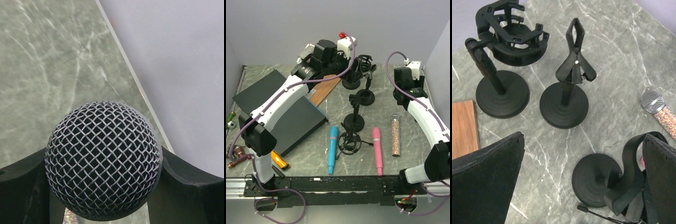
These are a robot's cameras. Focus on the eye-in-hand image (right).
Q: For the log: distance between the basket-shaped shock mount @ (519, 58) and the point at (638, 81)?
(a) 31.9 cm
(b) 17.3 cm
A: a
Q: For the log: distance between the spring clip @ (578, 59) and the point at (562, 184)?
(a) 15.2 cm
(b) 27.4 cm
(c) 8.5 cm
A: b
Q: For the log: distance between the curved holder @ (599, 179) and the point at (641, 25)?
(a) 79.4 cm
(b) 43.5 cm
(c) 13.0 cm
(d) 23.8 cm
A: b
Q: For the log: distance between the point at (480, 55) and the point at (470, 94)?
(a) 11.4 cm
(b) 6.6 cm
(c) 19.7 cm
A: c
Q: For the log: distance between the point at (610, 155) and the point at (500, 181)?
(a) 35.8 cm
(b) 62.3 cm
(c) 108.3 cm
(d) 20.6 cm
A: a
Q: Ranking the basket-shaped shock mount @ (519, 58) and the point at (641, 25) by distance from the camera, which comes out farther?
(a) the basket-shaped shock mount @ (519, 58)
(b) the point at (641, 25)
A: b
